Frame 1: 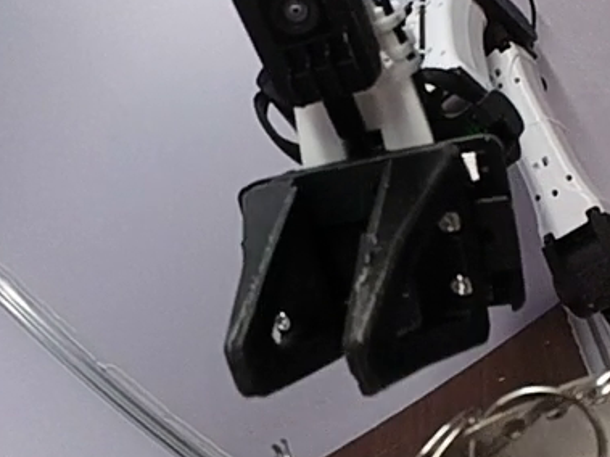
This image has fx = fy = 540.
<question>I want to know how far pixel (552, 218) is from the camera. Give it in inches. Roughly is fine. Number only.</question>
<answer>17</answer>
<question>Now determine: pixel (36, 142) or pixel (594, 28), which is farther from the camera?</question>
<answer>pixel (36, 142)</answer>
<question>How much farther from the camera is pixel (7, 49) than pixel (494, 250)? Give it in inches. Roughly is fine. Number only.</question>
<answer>20</answer>
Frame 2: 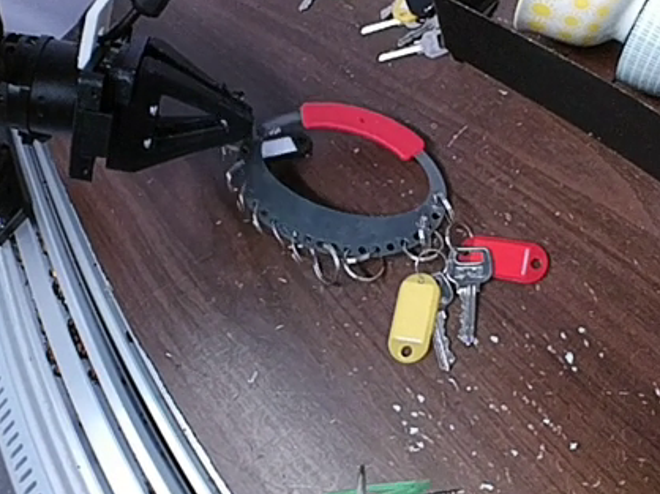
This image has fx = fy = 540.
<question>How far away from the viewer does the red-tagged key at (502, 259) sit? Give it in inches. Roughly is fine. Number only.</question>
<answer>11</answer>
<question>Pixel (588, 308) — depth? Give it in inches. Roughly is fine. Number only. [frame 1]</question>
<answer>16</answer>
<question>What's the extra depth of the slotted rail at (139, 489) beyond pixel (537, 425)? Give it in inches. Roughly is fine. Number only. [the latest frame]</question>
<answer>2</answer>
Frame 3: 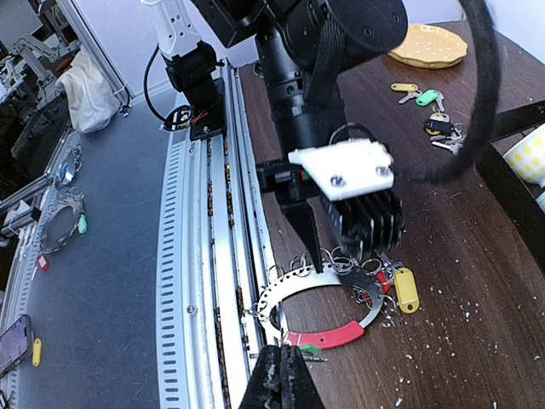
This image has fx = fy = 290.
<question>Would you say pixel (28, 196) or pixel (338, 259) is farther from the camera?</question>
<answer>pixel (28, 196)</answer>
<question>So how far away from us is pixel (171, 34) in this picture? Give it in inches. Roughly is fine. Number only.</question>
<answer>15</answer>
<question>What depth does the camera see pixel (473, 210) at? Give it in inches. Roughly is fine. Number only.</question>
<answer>12</answer>
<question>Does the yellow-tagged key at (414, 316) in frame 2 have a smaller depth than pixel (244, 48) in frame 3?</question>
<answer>yes</answer>
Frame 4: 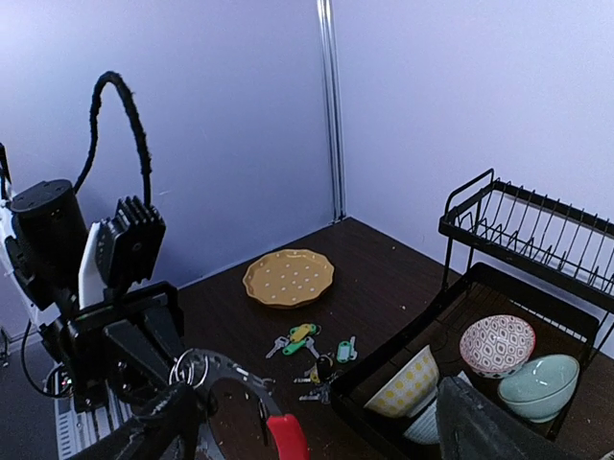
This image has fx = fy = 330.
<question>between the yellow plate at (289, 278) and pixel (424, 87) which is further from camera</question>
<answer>yellow plate at (289, 278)</answer>
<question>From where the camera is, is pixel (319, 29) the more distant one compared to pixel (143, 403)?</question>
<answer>yes</answer>
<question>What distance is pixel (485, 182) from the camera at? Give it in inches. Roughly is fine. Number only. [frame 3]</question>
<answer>12</answer>
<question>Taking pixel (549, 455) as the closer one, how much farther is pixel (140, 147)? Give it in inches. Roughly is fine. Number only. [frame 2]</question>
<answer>2</answer>
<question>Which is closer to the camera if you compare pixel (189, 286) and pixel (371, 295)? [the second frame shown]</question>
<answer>pixel (371, 295)</answer>
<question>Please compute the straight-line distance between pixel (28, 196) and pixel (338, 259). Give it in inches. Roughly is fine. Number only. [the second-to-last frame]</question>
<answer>31</answer>
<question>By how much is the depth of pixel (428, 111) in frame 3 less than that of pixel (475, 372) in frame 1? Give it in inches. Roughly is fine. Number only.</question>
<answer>10</answer>
